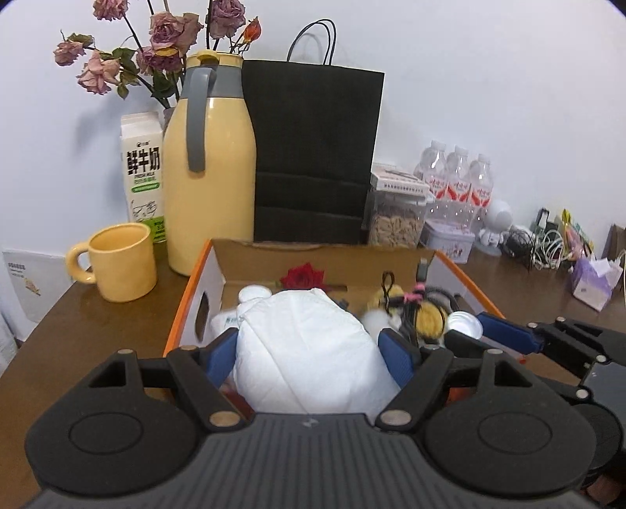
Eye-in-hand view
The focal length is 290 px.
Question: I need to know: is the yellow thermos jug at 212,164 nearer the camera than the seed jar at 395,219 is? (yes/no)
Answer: Yes

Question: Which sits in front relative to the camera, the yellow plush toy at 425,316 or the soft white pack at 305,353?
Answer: soft white pack

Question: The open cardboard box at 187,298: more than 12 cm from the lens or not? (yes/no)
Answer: Yes

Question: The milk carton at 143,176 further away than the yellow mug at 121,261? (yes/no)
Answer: Yes

